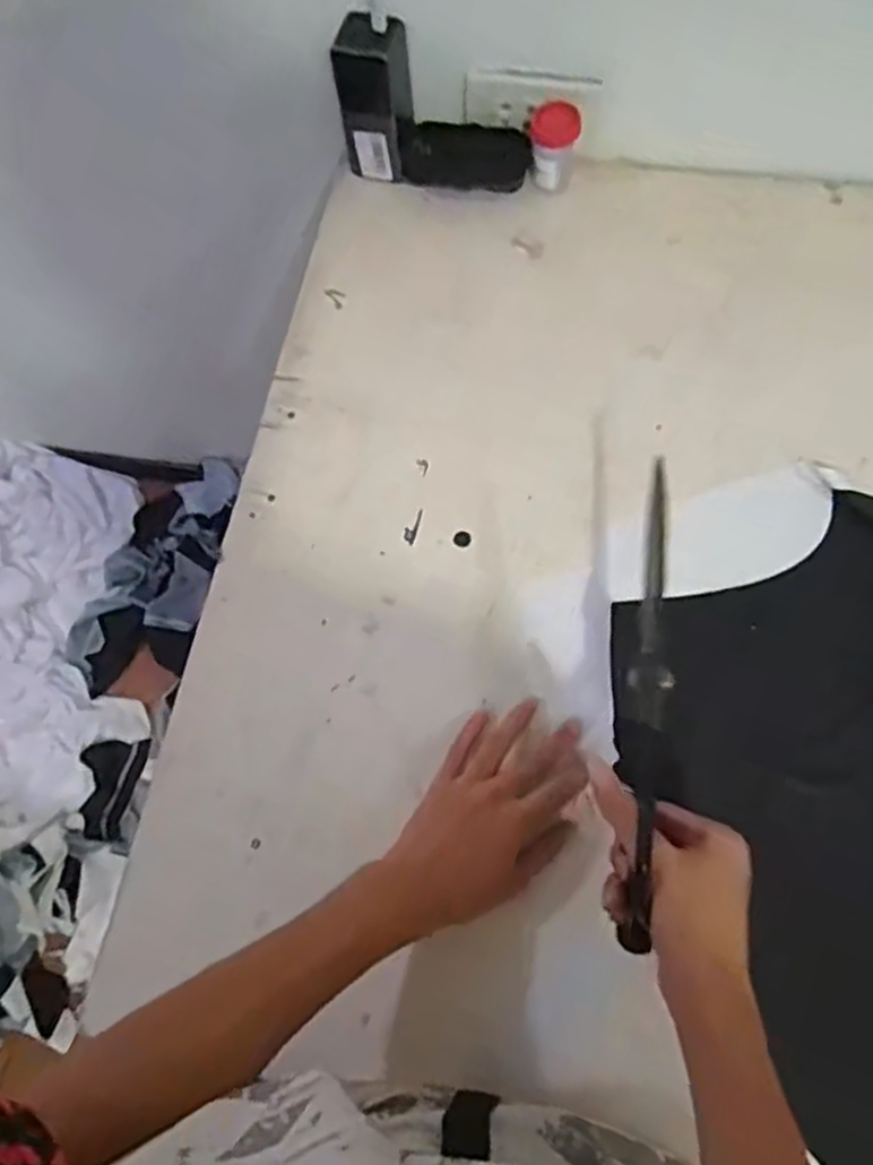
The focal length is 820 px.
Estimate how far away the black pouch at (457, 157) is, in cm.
78.9
